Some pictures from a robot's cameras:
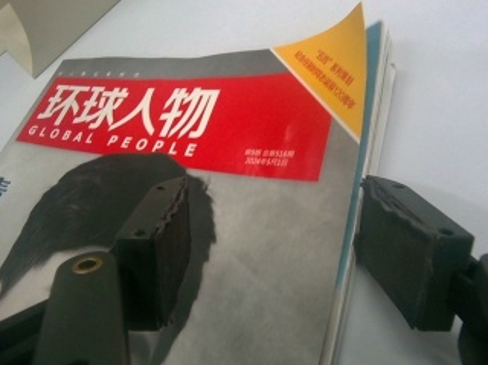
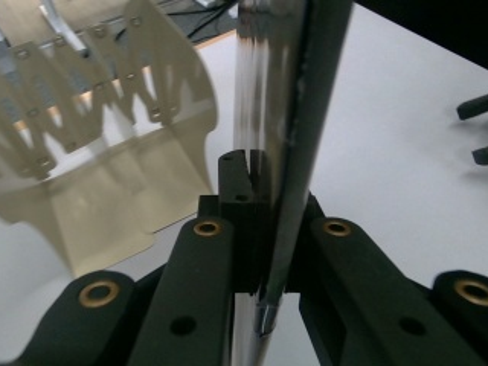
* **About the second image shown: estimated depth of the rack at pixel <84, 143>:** 37.6 cm.
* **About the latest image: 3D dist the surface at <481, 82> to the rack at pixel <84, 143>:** 57.8 cm.
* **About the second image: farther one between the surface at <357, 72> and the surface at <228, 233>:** The surface at <357, 72>.
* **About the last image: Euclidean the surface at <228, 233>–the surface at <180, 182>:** 31.6 cm.
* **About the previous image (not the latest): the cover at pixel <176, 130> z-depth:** 15.8 cm.
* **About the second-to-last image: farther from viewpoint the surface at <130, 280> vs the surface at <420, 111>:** The surface at <420, 111>.
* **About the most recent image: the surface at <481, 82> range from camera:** 51.9 cm.
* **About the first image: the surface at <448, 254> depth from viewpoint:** 6.5 cm.
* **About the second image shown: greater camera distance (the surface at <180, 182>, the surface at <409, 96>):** The surface at <409, 96>.
